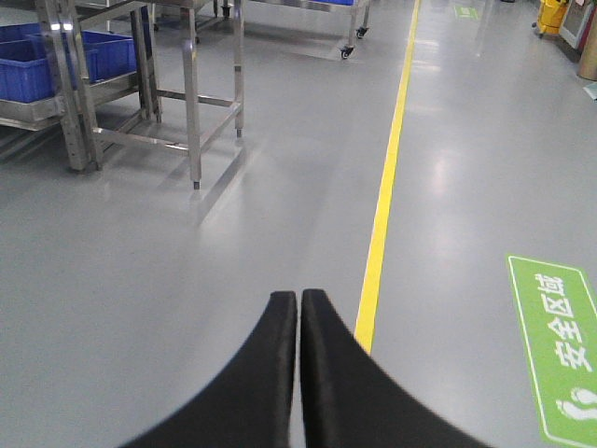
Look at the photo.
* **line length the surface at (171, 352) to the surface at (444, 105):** 2.47m
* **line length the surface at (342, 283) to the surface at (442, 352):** 0.38m
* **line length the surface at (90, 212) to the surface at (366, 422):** 1.91m
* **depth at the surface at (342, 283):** 1.57m
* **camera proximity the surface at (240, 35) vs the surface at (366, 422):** the surface at (366, 422)
